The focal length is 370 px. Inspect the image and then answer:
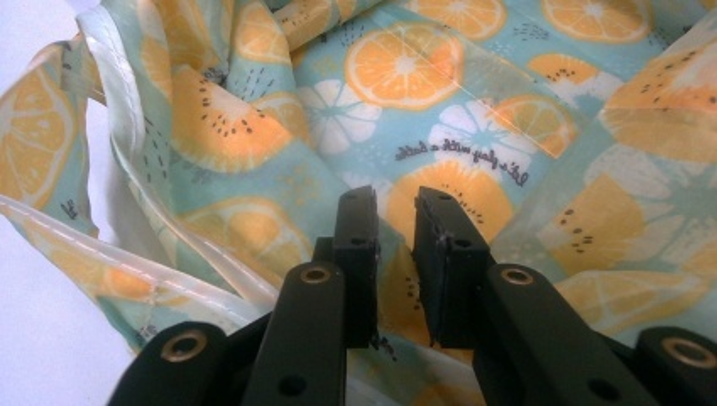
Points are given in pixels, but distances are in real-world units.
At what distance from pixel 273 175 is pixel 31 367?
0.097 metres

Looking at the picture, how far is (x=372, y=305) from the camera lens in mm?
77

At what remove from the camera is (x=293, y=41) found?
6.55 inches

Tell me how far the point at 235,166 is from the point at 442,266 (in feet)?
0.219

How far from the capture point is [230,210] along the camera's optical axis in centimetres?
10.1

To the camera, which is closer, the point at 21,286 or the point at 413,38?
the point at 21,286

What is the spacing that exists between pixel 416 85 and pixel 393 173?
4.7 cm

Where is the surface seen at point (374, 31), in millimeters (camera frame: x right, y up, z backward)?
(8, 83, -177)

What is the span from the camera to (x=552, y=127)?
0.469 feet

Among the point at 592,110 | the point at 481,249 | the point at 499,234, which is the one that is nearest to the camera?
the point at 481,249

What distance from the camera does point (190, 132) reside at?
0.114 metres

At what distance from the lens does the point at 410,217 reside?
132 millimetres

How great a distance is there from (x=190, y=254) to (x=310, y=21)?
12.3 cm

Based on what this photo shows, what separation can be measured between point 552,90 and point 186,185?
140mm

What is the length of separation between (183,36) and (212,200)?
5.9 cm

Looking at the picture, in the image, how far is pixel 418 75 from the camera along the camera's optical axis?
0.539 ft

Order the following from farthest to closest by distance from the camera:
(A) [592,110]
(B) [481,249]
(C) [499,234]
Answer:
(A) [592,110] > (C) [499,234] > (B) [481,249]

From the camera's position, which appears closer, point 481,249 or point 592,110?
point 481,249

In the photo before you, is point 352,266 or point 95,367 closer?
point 352,266

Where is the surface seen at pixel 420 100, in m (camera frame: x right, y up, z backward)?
(0.027, 0.044, -0.158)

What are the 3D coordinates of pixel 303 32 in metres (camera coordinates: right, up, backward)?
(-0.025, 0.077, -0.167)

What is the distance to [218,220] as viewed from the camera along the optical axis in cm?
10.0

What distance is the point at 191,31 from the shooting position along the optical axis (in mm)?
123
